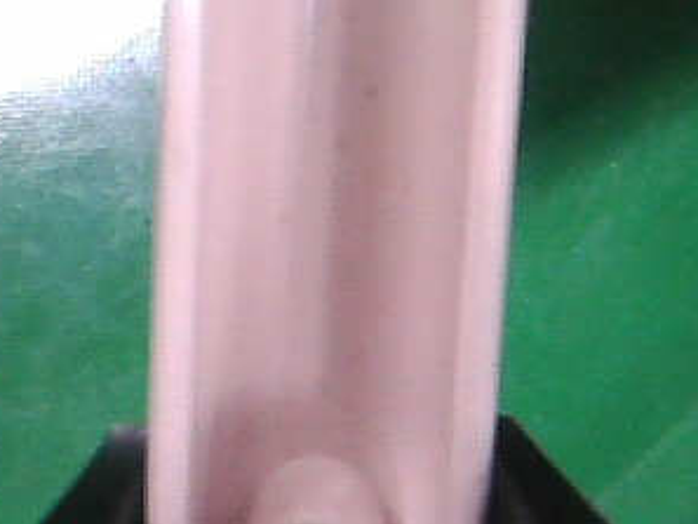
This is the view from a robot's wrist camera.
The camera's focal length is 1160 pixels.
1. Let me check the distance from the spot at pixel (346, 431) to the spot at pixel (680, 271). Measure in centimeters. A rough figure will do.
11
2. how much behind the spot at pixel (419, 341) is the spot at pixel (659, 229)
Measure in centimeters. A rough figure will do.
10
3. Find the distance between the spot at pixel (69, 287) and the camera. Measure in centimeters. A rough figure will do.
21
4. Between the spot at pixel (69, 287) and the spot at pixel (419, 341), how far is it? Measure in centimeters. A rough figure will do.
12
